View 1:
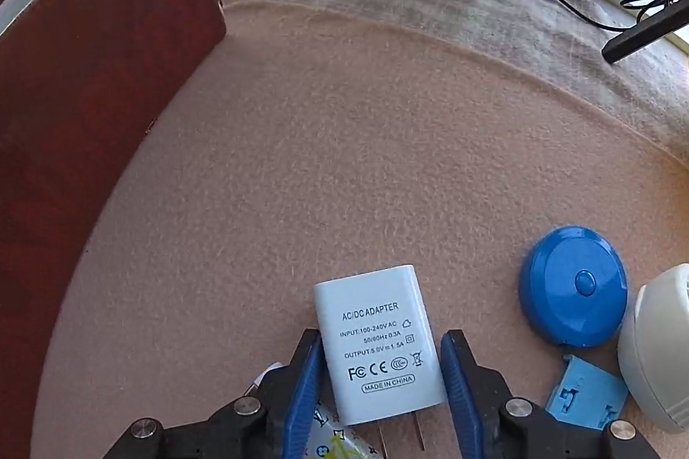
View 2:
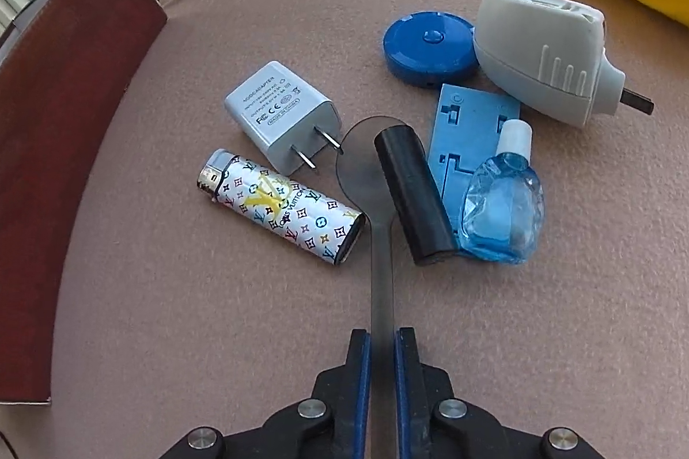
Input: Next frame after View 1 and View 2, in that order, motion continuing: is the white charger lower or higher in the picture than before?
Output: higher
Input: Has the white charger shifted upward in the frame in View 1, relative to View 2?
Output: no
